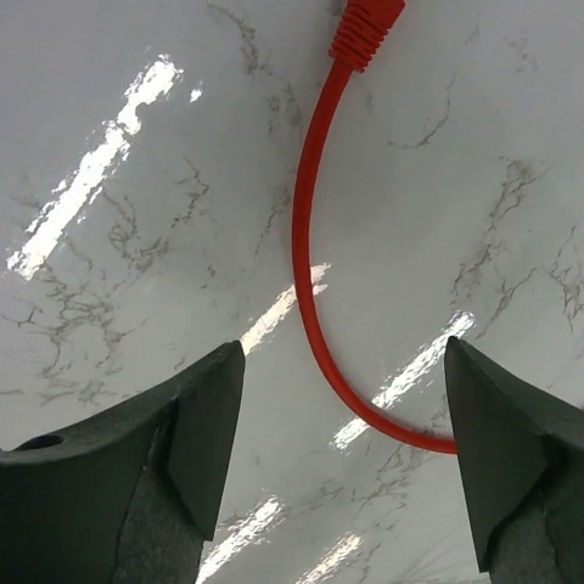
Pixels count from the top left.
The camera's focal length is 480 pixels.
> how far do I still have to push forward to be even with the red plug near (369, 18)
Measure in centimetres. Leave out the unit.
6.3
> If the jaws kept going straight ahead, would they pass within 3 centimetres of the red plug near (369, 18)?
No.
